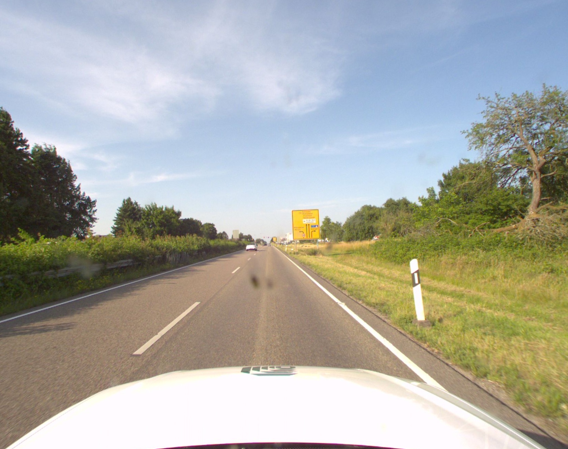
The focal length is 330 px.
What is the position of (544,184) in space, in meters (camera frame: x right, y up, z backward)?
(19.00, 2.84, -25.88)

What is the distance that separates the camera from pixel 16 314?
7.07m

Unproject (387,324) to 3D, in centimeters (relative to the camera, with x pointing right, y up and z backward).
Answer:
(184, -179, -606)

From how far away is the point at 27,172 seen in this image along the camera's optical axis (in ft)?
116

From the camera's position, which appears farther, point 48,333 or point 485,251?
point 485,251

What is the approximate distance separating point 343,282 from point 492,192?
20419 millimetres

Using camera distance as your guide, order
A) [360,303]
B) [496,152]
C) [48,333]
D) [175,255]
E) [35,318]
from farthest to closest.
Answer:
[496,152], [175,255], [360,303], [35,318], [48,333]

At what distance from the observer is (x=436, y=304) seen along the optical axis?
25.6 ft

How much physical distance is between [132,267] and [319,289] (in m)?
9.98

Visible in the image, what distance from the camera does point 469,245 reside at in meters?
17.7

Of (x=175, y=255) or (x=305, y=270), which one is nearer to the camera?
(x=305, y=270)

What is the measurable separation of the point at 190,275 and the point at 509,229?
20.0m

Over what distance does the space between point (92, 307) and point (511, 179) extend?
28.8 m

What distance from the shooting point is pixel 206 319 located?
650 cm

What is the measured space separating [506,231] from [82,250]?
24059mm

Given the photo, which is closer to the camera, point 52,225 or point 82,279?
point 82,279

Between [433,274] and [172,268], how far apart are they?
46.5 ft

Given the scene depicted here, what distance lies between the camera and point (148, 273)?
52.6 feet

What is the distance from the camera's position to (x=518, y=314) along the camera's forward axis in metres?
7.64

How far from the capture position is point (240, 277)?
1436cm

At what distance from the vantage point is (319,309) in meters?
7.56

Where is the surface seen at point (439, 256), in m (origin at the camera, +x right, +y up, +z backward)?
(7.84, -1.65, -17.42)

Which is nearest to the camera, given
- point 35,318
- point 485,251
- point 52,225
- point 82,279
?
point 35,318
